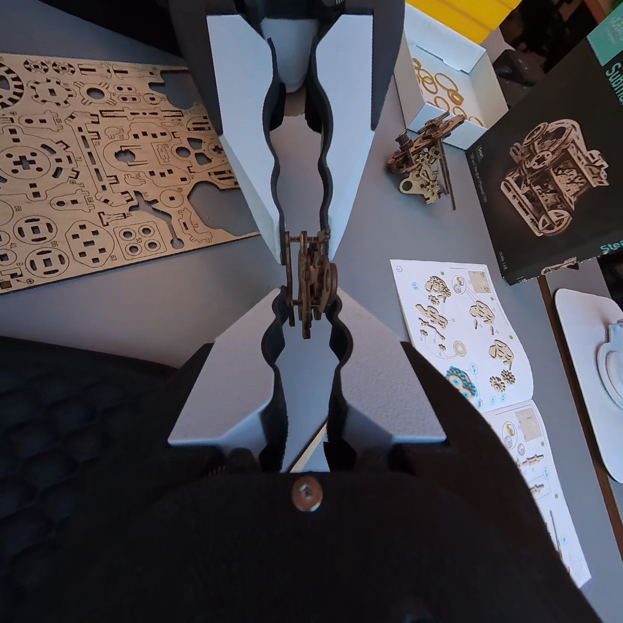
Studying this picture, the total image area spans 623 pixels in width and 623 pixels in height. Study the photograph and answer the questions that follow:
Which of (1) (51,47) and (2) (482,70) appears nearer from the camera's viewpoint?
(1) (51,47)

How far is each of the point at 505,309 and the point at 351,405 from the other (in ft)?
1.018

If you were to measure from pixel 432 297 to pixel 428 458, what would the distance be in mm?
226

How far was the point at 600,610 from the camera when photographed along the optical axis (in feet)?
0.747

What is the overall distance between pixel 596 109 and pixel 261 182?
32.5 centimetres

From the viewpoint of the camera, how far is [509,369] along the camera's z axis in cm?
26.0

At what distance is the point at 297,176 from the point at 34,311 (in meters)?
0.210

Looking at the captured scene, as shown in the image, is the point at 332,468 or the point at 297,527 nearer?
the point at 297,527

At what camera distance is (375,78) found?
11.4cm

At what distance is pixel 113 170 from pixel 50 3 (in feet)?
0.490

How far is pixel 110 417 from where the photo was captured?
13.0 centimetres

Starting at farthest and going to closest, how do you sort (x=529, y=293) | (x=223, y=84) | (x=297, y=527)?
(x=529, y=293) → (x=223, y=84) → (x=297, y=527)

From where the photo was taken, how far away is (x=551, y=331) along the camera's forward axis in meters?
0.317

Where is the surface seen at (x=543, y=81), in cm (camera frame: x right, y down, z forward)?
(24.3, -24.1, 27.4)

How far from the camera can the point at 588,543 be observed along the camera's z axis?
24.4 cm

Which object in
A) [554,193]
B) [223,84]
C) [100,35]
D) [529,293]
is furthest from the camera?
[529,293]

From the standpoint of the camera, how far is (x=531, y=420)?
10.16 inches

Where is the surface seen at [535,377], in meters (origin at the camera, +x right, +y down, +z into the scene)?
(0.243, 0.071, 0.283)

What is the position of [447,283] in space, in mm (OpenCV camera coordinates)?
(142, -29, 274)

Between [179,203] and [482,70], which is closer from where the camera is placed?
[179,203]

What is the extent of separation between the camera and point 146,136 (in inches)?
7.69

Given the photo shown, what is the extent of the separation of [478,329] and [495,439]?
23.9 centimetres

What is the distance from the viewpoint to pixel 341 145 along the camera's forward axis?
0.122 m
